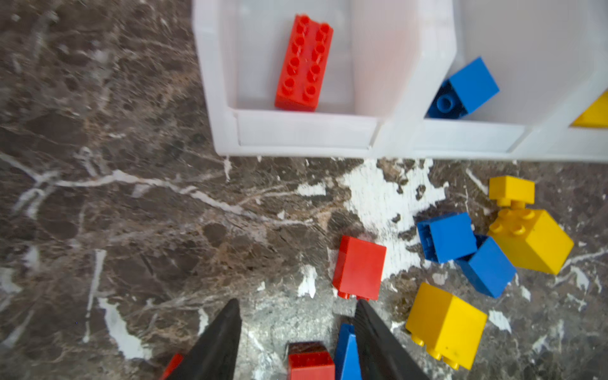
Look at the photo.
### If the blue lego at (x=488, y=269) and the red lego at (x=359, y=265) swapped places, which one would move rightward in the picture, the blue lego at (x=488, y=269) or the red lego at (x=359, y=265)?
the red lego

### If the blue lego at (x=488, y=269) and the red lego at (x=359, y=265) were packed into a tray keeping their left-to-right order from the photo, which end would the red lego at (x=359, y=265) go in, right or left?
left

